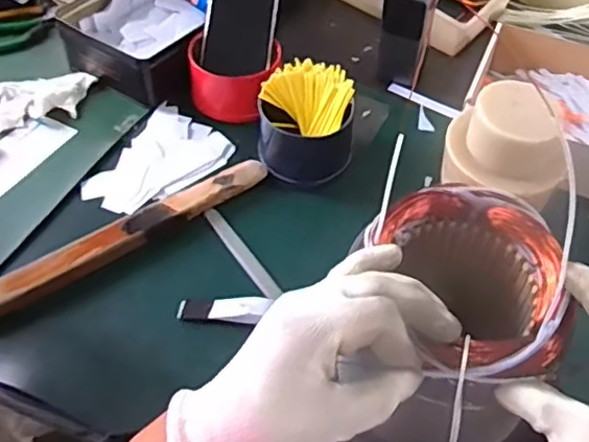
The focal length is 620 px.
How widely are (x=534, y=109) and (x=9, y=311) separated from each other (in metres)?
0.479

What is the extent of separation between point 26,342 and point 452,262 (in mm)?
364

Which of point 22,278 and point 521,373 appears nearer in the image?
point 521,373

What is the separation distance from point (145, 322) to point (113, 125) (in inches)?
9.37

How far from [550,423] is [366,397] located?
102 mm

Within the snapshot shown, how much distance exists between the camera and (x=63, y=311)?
584mm

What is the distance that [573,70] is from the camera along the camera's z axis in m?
0.741

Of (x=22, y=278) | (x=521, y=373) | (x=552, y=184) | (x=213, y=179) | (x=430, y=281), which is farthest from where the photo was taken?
(x=213, y=179)

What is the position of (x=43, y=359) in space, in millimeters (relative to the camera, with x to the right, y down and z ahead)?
(-203, 111, 564)

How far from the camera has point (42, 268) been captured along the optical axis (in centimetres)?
58.4

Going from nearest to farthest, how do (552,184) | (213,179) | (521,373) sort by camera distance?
(521,373) < (552,184) < (213,179)

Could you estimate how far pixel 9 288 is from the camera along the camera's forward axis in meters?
0.575

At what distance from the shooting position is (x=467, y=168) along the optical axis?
0.547m

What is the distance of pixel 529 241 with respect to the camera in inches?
16.15

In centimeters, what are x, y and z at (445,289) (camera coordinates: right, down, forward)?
(11.3, 5.0, 45.5)

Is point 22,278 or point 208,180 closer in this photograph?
point 22,278

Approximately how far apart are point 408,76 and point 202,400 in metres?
0.524

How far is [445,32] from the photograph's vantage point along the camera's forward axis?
754 millimetres

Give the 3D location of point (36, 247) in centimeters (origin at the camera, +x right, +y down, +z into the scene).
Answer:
(-23.4, 2.0, 61.8)

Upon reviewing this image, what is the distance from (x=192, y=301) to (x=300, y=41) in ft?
1.318

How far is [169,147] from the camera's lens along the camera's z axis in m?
0.687

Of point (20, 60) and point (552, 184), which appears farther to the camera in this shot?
point (20, 60)

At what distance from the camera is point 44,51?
2.616 ft
